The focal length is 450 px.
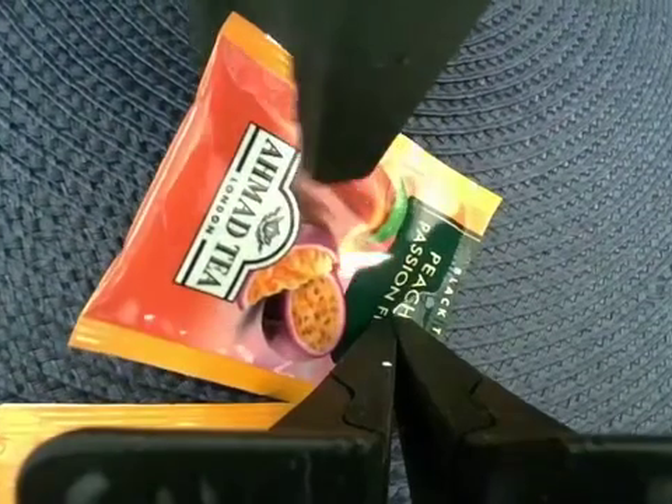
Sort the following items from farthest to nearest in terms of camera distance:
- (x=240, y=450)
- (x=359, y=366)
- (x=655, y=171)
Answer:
(x=655, y=171)
(x=359, y=366)
(x=240, y=450)

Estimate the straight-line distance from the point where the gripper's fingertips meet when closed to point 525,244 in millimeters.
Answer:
45

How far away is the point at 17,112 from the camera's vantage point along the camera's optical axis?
9.4 cm

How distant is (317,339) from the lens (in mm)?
100

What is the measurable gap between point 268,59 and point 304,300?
5.0 cm

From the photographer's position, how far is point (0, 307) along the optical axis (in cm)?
8.8

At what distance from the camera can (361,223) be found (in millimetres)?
101

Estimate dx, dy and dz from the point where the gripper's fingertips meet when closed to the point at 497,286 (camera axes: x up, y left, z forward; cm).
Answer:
(1.1, -2.8, 0.5)

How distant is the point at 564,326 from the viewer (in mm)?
119

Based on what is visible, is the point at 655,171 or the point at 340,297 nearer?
the point at 340,297

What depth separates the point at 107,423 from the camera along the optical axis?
3.47 inches

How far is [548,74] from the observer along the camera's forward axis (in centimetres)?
13.1

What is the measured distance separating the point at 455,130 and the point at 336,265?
51mm

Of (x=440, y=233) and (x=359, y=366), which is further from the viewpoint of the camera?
(x=440, y=233)

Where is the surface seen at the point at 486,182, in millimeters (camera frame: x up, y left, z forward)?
(18, -40, 120)

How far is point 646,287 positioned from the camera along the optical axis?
12.7 centimetres

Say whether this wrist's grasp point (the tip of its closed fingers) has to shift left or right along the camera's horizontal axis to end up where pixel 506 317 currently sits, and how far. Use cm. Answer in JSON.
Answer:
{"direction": "right", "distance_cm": 3.0}

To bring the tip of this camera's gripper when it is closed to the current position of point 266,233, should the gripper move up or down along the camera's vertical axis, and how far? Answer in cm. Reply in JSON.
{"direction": "up", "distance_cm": 2.4}

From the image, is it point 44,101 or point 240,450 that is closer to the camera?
point 240,450

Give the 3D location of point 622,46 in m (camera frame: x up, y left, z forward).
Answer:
(0.065, -0.091, 0.141)

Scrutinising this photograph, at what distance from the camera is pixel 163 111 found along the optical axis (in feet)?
0.333

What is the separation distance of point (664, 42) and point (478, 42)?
0.072 meters

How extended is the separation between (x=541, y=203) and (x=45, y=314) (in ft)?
0.396

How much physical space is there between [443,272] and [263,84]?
0.058 metres

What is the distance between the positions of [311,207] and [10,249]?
0.060 metres

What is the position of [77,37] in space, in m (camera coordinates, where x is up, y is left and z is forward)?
(0.046, 0.056, 0.099)

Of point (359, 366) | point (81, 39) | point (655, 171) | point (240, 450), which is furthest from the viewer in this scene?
point (655, 171)
